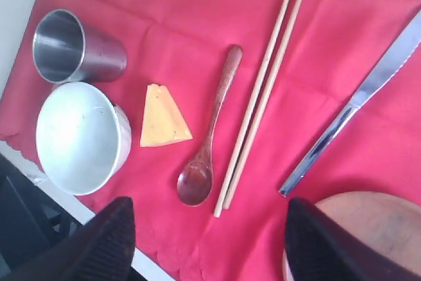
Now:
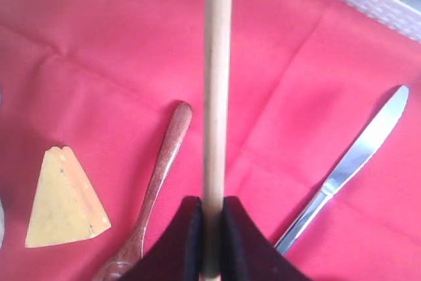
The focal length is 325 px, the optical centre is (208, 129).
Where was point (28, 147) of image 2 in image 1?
[142, 88]
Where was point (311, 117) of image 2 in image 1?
[339, 42]
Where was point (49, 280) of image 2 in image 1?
[158, 174]
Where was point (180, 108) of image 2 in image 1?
[233, 50]
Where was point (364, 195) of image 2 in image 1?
[392, 105]
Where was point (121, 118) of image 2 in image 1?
[195, 62]
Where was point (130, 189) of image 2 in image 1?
[203, 112]
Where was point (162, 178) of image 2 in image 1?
[221, 101]
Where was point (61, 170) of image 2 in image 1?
[157, 97]
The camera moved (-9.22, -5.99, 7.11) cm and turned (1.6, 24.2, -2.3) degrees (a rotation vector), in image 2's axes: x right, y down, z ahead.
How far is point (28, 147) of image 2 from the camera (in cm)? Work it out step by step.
Same point in image 1: (142, 88)
Lens distortion: small
Without the rotation = (142, 88) rotated by (-1.6, -24.2, 2.3) degrees = (-23, 84)
Parallax in y = 84 − 147 = -63 px
Pixels from centre = 84 − 129 = -45 px
Depth = (focal length × move down − pixels from centre × move ahead) ÷ parallax = (325 × (-5.99) − (-45) × 7.11) ÷ (-63) = (-1946.75 − (-319.95)) ÷ (-63) = -1626.8 ÷ (-63) = 25.8 cm
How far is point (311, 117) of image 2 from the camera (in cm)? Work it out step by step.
Same point in image 1: (339, 42)
Lens distortion: small
Without the rotation = (339, 42) rotated by (-1.6, -24.2, 2.3) degrees = (198, 60)
Parallax in x = 198 − 311 = -113 px
Pixels from centre = 198 − 208 = -10 px
Depth = (focal length × move right − pixels from centre × move ahead) ÷ parallax = (325 × (-9.22) − (-10) × 7.11) ÷ (-113) = (-2996.5 − (-71.1)) ÷ (-113) = -2925.4 ÷ (-113) = 25.9 cm
